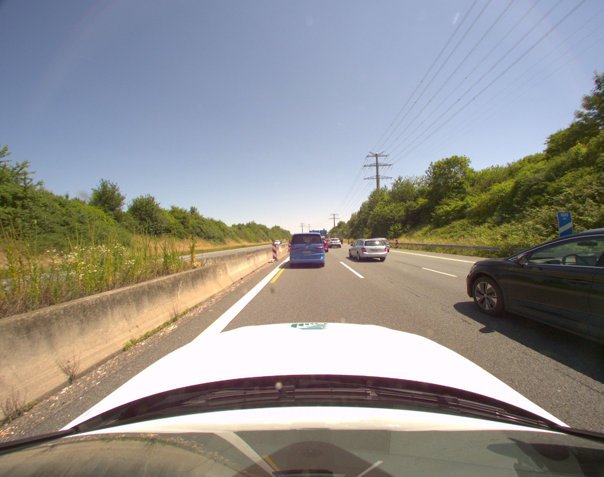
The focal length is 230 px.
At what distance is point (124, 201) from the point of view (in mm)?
35577

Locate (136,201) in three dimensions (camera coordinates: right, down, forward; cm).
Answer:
(-3000, -625, 4002)

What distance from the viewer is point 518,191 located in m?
20.3

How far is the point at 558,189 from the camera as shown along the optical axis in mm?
16628

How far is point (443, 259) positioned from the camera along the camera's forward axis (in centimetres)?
1463

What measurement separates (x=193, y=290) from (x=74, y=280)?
7.67ft

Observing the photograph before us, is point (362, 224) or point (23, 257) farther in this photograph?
point (362, 224)

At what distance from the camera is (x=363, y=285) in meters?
7.22

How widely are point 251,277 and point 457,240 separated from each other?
2280 centimetres

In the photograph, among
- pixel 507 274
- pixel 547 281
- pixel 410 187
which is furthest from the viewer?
pixel 410 187

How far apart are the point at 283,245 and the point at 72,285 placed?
28.3 metres

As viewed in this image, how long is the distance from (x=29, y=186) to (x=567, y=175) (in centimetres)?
4608

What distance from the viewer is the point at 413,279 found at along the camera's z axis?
806cm

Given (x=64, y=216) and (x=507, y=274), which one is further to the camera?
(x=64, y=216)

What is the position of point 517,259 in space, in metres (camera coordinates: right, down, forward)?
(3.29, 0.34, 3.52)

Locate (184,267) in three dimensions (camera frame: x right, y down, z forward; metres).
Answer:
(-3.14, 0.77, 5.85)

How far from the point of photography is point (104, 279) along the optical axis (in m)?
3.42

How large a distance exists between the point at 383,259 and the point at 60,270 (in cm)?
1429

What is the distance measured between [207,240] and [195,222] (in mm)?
5733

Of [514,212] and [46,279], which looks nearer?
[46,279]

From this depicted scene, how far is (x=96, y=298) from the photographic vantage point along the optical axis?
2952mm

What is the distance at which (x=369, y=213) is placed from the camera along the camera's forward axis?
221 ft

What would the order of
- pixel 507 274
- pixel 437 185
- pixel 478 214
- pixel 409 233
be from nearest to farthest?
pixel 507 274, pixel 478 214, pixel 437 185, pixel 409 233
